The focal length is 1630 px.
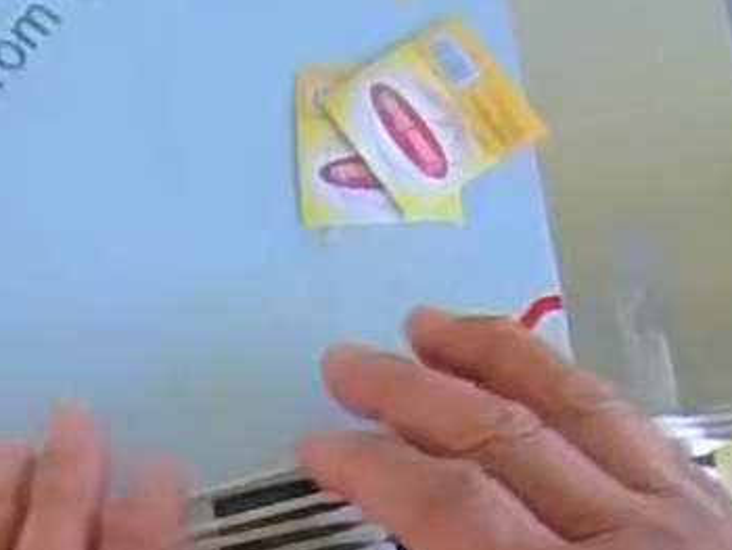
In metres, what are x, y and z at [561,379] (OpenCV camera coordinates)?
(0.042, 0.022, 0.348)

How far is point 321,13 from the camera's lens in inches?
16.40

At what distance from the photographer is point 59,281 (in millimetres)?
399

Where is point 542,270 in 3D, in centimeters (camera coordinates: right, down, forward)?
(4.3, -0.1, 40.2)

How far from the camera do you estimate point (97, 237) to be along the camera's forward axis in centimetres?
40.1

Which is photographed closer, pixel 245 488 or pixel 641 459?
pixel 641 459

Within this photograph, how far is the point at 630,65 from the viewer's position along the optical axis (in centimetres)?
41.4

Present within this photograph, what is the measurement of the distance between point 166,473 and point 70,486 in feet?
0.070

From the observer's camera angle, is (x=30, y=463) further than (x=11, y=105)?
No

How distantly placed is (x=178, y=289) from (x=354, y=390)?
0.195 feet

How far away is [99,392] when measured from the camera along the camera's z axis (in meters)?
0.394

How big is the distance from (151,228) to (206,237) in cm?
1.4

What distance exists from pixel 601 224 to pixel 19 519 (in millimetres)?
158

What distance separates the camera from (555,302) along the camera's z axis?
399mm

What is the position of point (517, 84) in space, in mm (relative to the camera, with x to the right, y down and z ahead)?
(38, -48, 415)

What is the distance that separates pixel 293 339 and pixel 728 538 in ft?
0.398

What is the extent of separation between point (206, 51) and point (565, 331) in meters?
0.115

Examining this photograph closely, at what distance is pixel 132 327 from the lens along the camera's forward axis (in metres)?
0.396

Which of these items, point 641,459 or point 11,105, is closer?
point 641,459

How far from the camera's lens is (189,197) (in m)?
0.404

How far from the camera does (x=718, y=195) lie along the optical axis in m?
0.410
